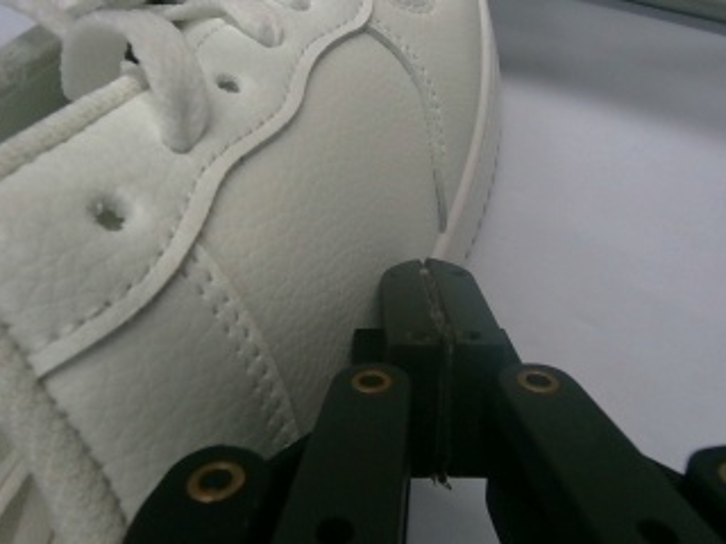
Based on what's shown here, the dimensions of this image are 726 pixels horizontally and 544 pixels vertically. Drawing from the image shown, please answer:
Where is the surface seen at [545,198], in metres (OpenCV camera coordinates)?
(0.058, -0.023, 0.154)

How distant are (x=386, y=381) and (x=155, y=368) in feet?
0.110

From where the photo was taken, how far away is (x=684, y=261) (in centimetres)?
13.8

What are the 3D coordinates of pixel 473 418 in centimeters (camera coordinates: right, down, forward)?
(1.8, 2.3, 7.8)

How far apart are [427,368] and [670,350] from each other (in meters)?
0.092

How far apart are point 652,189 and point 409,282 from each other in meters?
0.097

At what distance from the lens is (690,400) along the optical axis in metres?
0.127

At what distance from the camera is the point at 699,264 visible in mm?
137

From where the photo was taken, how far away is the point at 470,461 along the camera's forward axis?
0.078 metres

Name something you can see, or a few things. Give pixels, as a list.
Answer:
- sneaker [241,227]

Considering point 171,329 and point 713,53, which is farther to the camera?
point 713,53

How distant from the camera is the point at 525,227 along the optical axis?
0.152m

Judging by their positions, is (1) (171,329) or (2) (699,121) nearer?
(1) (171,329)

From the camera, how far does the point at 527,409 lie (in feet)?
0.212

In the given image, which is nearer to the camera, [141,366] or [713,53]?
[141,366]

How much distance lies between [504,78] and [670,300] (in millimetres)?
92

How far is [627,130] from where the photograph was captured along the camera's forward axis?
0.509ft

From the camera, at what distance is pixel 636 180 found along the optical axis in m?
0.149
